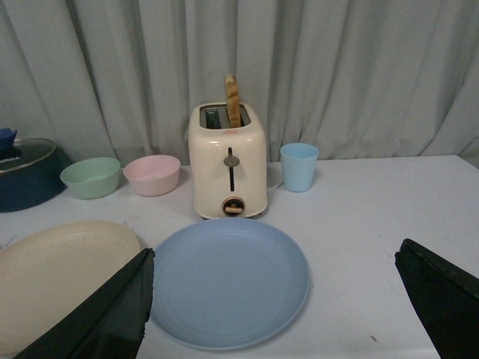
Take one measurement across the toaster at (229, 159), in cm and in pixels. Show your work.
True size ≈ 12.3 cm
Endpoints: (190, 160), (266, 159)
Size in pixels = √((266 − 190)² + (160 − 159)²) = 76 px
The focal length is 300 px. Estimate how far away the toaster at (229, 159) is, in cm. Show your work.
Distance from the camera = focal length × true size ÷ size in pixels = 300 × 12.3 ÷ 76 = 48.6 cm
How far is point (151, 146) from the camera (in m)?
0.692
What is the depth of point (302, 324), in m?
0.357
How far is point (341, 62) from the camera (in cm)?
59.4
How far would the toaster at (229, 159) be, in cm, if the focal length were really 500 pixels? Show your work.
Distance from the camera = focal length × true size ÷ size in pixels = 500 × 12.3 ÷ 76 = 80.9 cm
